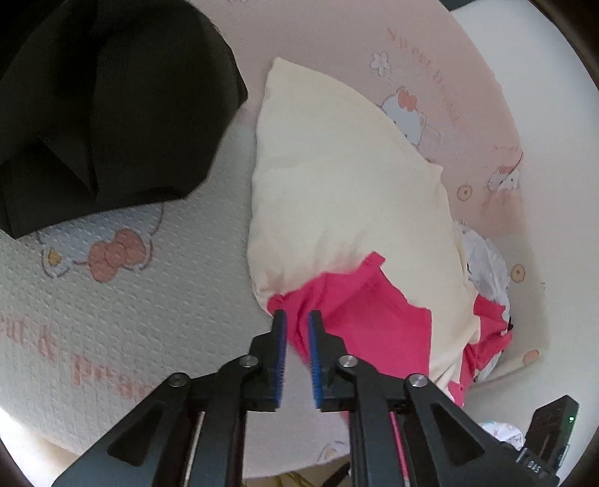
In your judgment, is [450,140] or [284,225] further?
[450,140]

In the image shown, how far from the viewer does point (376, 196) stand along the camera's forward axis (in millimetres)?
328

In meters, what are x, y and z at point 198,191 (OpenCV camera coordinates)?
(-0.087, -0.054, 0.185)

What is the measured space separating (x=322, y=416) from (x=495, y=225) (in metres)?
0.869

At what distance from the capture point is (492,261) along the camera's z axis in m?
0.514

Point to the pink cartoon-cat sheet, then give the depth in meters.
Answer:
(449, 94), 0.373 meters

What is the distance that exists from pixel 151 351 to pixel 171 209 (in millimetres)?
111

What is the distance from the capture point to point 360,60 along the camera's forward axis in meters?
0.322

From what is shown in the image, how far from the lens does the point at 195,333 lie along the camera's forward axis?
145mm

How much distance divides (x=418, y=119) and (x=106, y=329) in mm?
633

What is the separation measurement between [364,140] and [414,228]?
0.585ft

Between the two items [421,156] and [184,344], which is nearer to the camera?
[184,344]

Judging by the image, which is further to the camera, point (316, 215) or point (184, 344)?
point (316, 215)

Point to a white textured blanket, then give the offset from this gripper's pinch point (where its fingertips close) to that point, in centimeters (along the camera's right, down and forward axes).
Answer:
[112,300], offset (-12.6, -0.2, -1.3)

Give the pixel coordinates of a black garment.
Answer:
(112, 105)

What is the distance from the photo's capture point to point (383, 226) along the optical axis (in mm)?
311

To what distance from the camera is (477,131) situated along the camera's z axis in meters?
0.422

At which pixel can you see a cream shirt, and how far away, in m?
(337, 180), 0.290 m

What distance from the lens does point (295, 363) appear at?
180 millimetres

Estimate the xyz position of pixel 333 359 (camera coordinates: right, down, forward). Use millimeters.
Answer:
(14, 40, 80)

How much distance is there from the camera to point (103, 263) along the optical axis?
0.120 m
